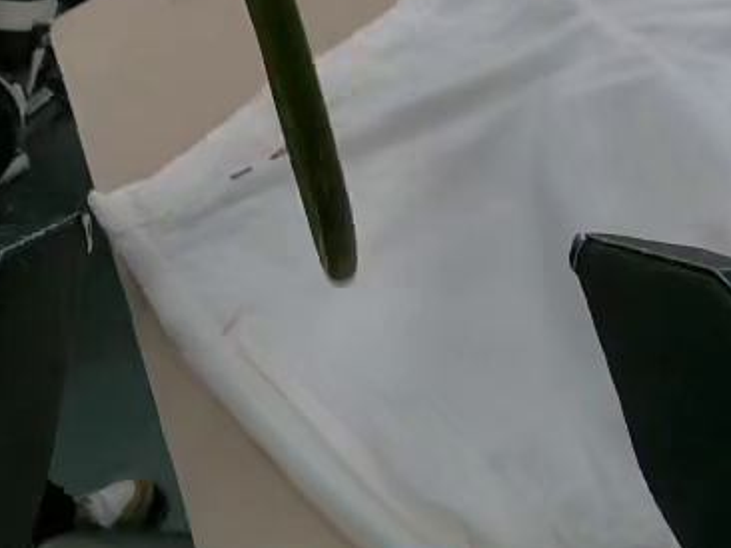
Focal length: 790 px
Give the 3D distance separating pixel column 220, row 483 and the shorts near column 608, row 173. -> 18.3 cm
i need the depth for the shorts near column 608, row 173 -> 30.0 cm
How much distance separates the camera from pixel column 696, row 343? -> 8.2 cm
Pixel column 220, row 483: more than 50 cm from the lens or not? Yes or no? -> No
